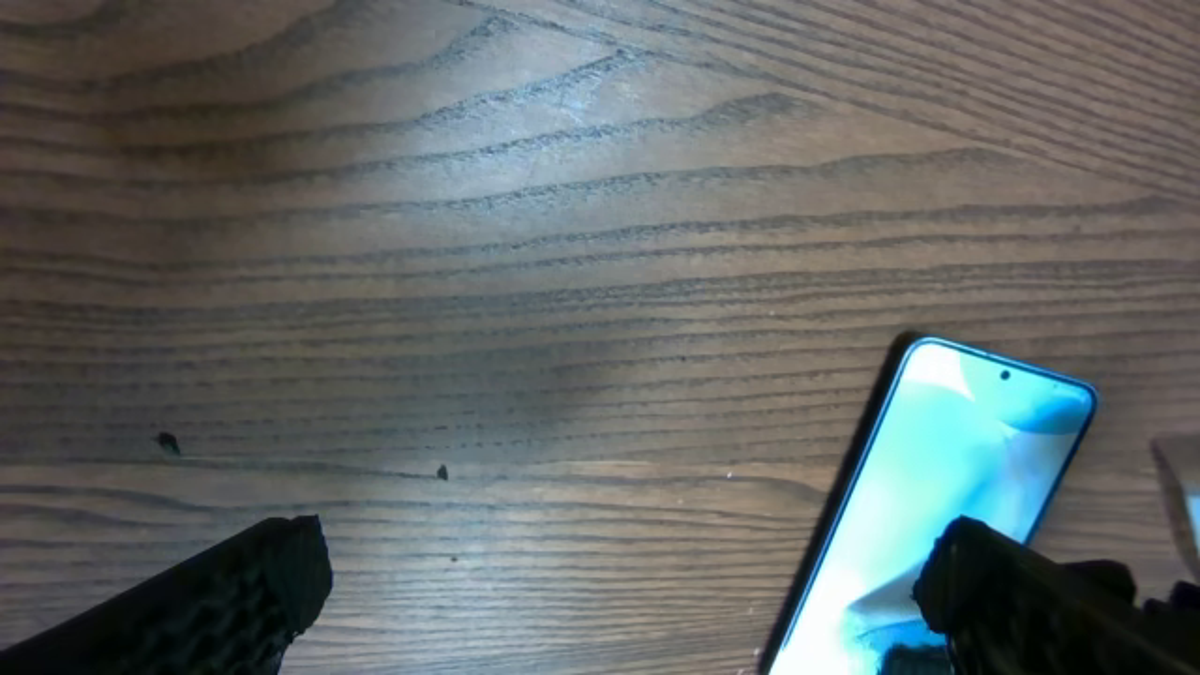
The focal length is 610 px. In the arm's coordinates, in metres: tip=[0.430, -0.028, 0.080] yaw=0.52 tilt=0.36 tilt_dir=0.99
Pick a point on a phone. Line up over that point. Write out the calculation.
Phone: at (977, 420)
Going straight down, the gripper lands at: (502, 372)
Offset right in the picture ≈ 0.178 m
Offset up in the picture ≈ -0.036 m
Picture right, in the arm's axes = (cos(yaw), sin(yaw)) = (cos(0.52), sin(0.52)) = (0.868, 0.497)
Picture up, in the arm's axes = (-sin(yaw), cos(yaw)) = (-0.497, 0.868)
Move = offset right · picture right + offset up · picture up = 0.178 · (0.868, 0.497) + (-0.036) · (-0.497, 0.868) = (0.172, 0.057) m
New position = tip + move = (0.430, -0.028) + (0.172, 0.057) = (0.602, 0.029) m
Distance to move = √(0.172² + 0.057²) = 0.181 m
Lined up to begin with (within 0.02 m)? 0.181 ≥ 0.02, so no
